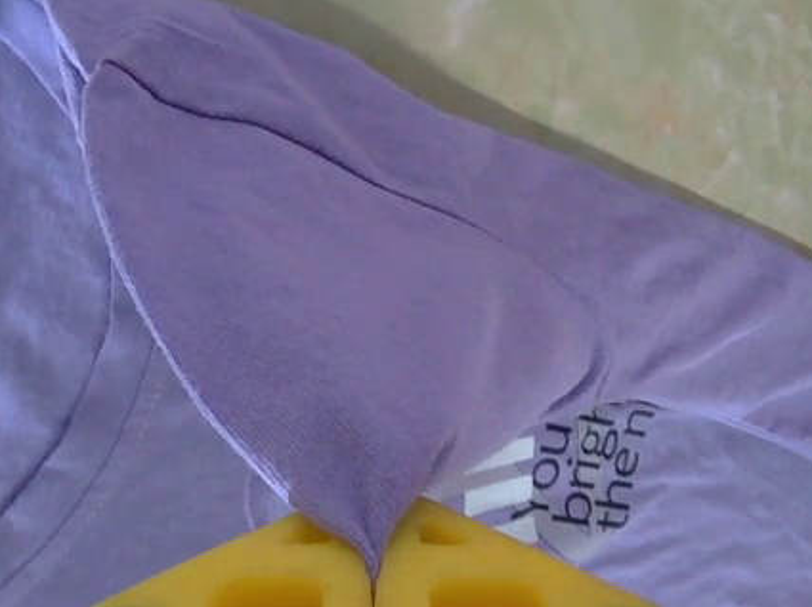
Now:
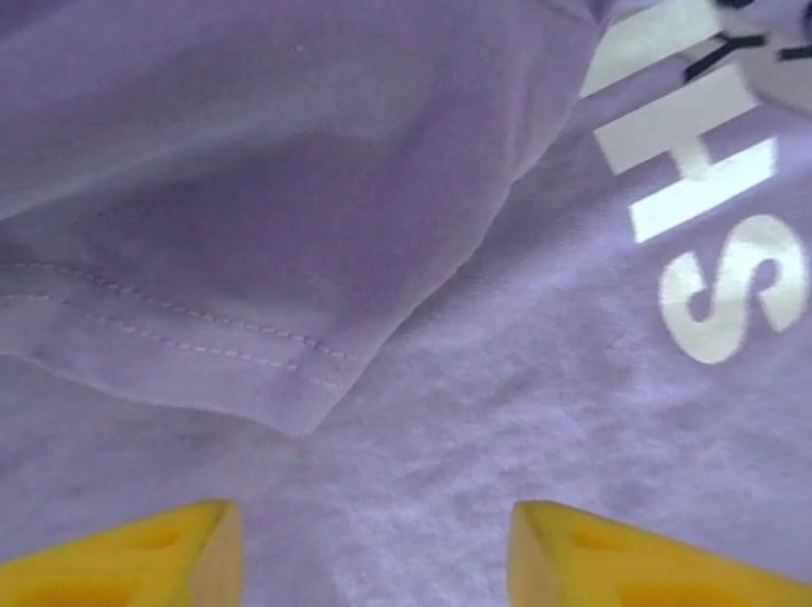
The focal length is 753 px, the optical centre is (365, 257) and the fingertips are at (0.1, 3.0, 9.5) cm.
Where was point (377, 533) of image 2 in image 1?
out of view
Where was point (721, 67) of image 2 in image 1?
[527, 517]
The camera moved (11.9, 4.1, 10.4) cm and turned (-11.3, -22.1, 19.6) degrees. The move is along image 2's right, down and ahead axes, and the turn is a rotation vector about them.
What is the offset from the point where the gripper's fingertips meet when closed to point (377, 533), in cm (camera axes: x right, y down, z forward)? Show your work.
Same point in image 1: out of view, so can't triangulate
Depth ≈ 16.3 cm
Right of the camera = (x - centre x) · depth / focal length = (377 - 365) · 16.3 / 753 = 0.3 cm
Down from the camera = (y - centre y) · depth / focal length = (533 - 257) · 16.3 / 753 = 6.0 cm
From the fingertips = (right, down, depth) - fingertips = (0.3, 6.0, 16.3) - (0.1, 3.0, 9.5) = (0.2, 3.0, 6.8) cm
Between the fingers? no
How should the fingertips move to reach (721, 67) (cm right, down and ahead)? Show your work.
Same point in image 1: (527, 517)
Lens distortion: small
With the camera's turn undone = (527, 517) rotated by (11.3, 22.1, -19.6) degrees = (927, 262)
Parallax in x = 927 - 721 = 206 px
Pixels from centre = 927 - 365 = 562 px
Depth = (focal length · move right - pixels from centre · move ahead) / parallax = (753 · 11.9 - 562 · 10.4) / 206 = (8960.7 - 5844.8) / 206 = 3115.9 / 206 = 15.1 cm
Right of the camera = (x - centre x) · depth / focal length = (721 - 365) · 15.1 / 753 = 7.1 cm
Down from the camera = (y - centre y) · depth / focal length = (67 - 257) · 15.1 / 753 = -3.8 cm
From the fingertips = (right, down, depth) - fingertips = (7.1, -3.8, 15.1) - (0.1, 3.0, 9.5) = (7.0, -6.8, 5.6) cm
Between the fingers? no
